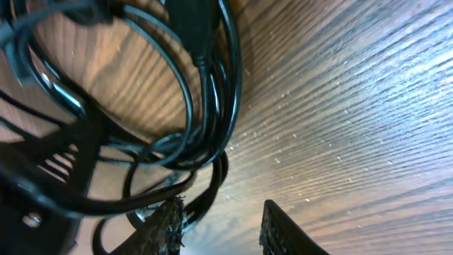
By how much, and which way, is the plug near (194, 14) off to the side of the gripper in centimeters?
1.0 centimeters left
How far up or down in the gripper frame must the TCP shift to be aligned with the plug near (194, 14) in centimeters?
7.3 centimeters up
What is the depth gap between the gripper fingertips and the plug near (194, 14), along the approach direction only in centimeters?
1.4 centimeters
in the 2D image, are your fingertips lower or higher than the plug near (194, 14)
lower
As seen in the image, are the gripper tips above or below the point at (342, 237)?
above
